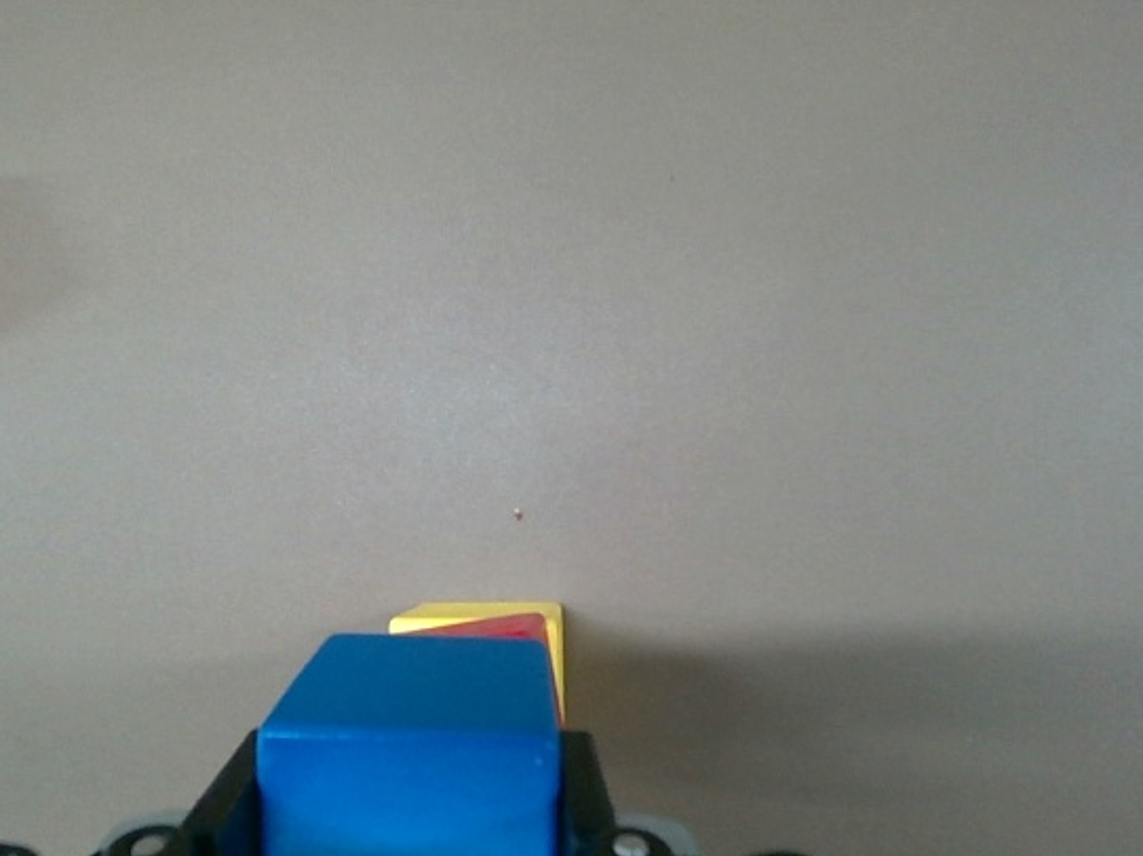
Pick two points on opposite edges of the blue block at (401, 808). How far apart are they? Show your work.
True size ~ 4.8 cm
Edge pixels: (262, 808), (555, 808)
Apparent size = 555 - 262 = 293 px
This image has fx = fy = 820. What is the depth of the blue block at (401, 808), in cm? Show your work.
Depth = focal length * true size / apparent size = 820 * 4.8 / 293 = 13.4 cm
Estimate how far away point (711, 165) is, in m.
0.284
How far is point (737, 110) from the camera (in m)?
0.283
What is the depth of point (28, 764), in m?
0.311
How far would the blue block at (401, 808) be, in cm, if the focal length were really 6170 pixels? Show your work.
Depth = focal length * true size / apparent size = 6170 * 4.8 / 293 = 101.1 cm
